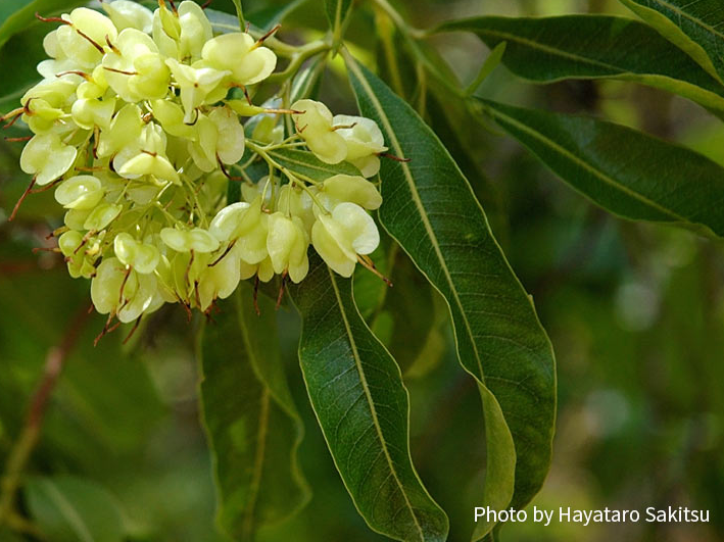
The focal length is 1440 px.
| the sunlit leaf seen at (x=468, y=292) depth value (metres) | 0.312 |
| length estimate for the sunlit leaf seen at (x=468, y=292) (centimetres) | 10.0 |
